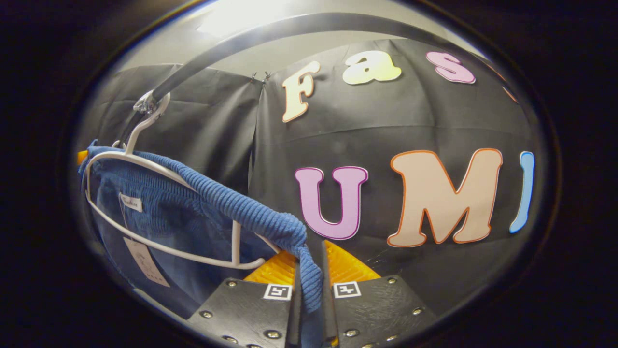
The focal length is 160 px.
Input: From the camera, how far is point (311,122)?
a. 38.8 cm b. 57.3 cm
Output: b
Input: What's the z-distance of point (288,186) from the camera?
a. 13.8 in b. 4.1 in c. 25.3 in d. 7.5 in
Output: c
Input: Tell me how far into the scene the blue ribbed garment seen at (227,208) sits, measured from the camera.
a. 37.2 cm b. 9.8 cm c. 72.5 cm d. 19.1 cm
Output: b
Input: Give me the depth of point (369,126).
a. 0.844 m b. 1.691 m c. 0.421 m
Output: c
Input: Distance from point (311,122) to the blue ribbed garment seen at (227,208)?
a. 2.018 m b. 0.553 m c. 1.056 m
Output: b
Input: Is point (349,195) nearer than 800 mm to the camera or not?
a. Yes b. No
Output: a
